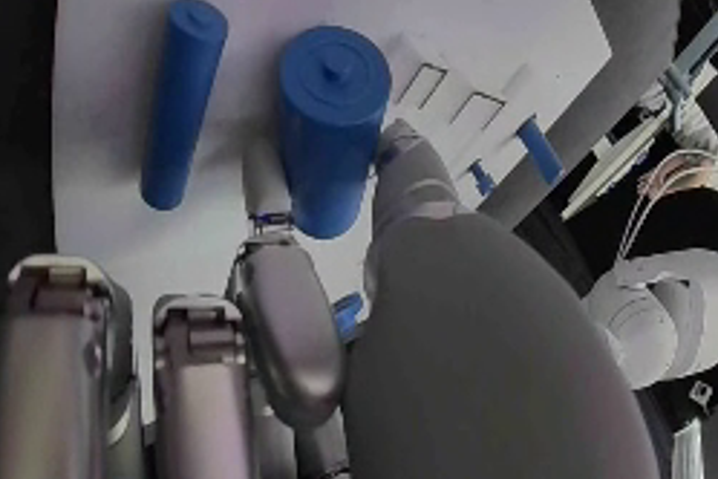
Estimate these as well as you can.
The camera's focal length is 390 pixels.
the depth at the slimmer blue rod in cm?
8.5 cm

What is the longest dimension of the slimmer blue rod in cm?
5.0 cm

